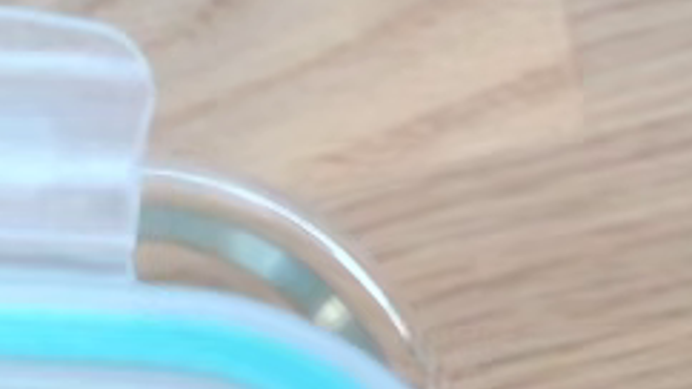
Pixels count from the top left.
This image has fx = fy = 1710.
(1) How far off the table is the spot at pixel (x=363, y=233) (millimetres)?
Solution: 0 mm.
